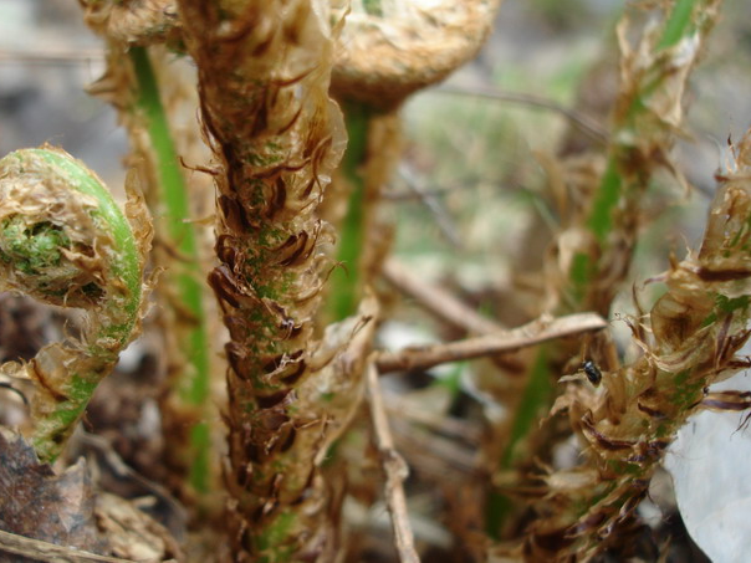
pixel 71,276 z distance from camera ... 211 millimetres
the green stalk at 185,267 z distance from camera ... 275 millimetres
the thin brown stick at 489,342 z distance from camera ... 269 millimetres
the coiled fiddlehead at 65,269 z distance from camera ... 210 millimetres
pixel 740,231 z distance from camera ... 210 millimetres
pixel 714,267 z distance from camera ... 211 millimetres
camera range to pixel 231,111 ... 193 millimetres
